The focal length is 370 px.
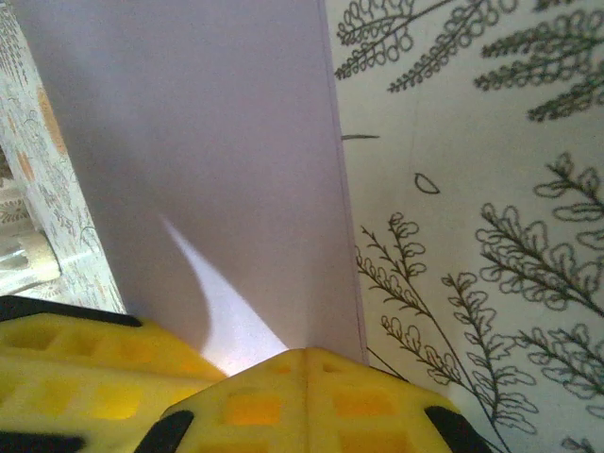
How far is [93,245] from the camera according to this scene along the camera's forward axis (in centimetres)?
24.9

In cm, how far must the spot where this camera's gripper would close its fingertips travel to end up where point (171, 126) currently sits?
7.3

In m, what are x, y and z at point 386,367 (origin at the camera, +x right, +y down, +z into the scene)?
(0.016, 0.028, 0.074)

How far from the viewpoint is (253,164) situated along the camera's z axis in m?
0.080

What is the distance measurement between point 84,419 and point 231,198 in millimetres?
55

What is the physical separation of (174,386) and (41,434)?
0.086 feet

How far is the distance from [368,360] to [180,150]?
7.2 cm

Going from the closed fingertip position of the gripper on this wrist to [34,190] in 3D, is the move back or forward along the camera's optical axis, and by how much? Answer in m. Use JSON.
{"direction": "forward", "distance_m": 0.284}

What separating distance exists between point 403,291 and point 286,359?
3.4 cm

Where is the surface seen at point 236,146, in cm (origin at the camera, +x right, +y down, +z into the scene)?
(-1.5, -1.8, 8.2)

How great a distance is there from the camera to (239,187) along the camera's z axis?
87mm

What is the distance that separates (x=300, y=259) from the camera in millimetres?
80

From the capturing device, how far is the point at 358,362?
0.080 meters

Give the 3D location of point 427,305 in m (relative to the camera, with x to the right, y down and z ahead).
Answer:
(0.020, 0.013, 0.061)

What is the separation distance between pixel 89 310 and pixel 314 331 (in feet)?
0.226

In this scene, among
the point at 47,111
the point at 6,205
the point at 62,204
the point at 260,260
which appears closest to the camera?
the point at 260,260

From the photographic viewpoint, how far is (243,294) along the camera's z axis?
0.106m

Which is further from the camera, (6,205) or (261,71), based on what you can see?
(6,205)

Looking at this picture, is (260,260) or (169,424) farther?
(260,260)

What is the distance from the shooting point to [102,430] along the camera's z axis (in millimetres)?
70

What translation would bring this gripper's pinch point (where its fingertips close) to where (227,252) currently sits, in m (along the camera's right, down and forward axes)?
(-0.023, -0.028, 0.009)

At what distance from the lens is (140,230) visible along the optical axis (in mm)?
132

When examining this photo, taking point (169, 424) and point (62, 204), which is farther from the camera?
point (62, 204)

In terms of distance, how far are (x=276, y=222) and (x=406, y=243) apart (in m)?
0.032

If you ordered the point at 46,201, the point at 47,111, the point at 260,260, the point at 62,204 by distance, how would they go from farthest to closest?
the point at 46,201, the point at 62,204, the point at 47,111, the point at 260,260

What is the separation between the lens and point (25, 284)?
443mm

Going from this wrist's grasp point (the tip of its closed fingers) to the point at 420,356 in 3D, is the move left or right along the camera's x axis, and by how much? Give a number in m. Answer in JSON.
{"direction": "right", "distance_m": 0.020}
